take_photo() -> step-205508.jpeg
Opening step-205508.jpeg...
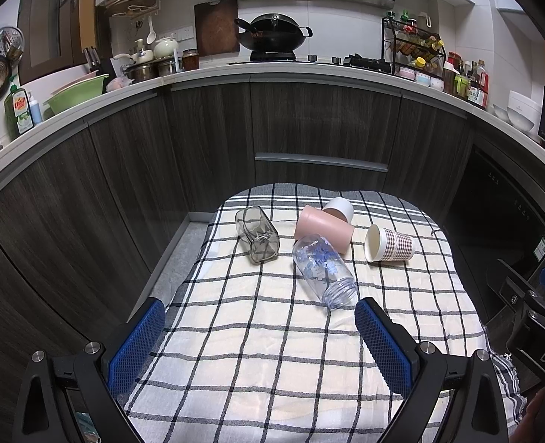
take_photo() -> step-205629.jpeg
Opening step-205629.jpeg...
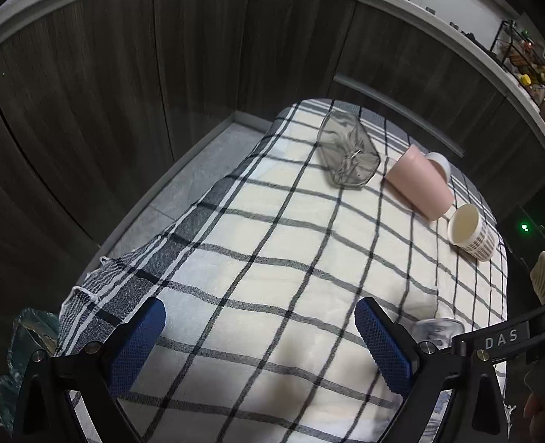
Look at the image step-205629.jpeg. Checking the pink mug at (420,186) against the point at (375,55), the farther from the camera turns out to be the point at (375,55).
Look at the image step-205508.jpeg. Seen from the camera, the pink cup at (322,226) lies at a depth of 426 mm.
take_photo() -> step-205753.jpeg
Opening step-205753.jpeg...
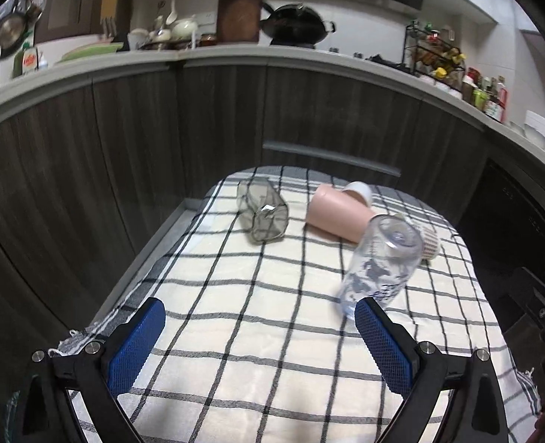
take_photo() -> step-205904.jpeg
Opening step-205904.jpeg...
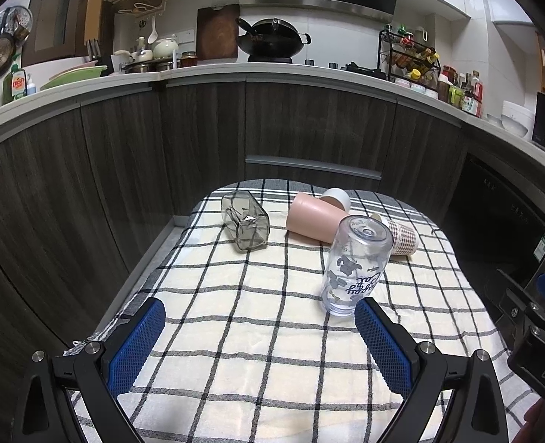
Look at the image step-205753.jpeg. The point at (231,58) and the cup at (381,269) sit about 871 mm from each other.
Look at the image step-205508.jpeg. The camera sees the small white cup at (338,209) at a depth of 455 mm.
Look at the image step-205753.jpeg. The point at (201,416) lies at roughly 146 mm from the camera.
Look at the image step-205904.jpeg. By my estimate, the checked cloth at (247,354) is 226 mm from the camera.
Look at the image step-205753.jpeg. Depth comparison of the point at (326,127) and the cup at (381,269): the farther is the point at (326,127).
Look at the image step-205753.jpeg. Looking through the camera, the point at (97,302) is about 564 mm away.
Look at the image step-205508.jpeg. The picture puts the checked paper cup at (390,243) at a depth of 391 mm.
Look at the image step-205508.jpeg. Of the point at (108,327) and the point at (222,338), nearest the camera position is the point at (222,338).
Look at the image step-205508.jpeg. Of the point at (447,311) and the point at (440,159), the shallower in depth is the point at (447,311).
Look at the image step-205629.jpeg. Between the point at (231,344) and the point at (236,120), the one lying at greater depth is the point at (236,120).
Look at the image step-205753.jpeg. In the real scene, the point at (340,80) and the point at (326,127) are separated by 200 mm, point to point.
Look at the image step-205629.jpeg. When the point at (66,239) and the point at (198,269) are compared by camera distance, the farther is the point at (66,239).
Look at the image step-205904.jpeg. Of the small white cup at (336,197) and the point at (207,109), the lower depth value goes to the small white cup at (336,197).
